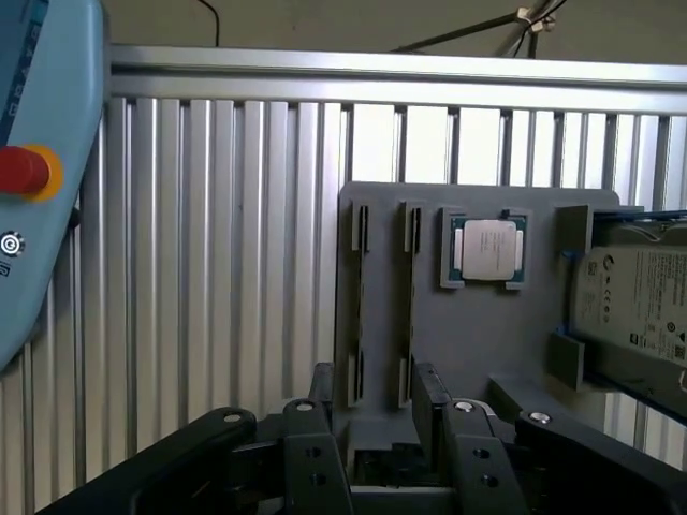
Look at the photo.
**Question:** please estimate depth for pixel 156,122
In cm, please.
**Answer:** around 31.8 cm

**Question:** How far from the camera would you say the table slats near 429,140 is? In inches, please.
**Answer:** around 12.6 in

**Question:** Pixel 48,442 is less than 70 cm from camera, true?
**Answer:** yes

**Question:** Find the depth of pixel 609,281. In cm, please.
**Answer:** around 26.9 cm

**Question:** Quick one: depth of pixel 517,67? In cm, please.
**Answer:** around 31.6 cm

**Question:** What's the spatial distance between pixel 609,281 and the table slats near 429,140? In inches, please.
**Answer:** around 6.2 in

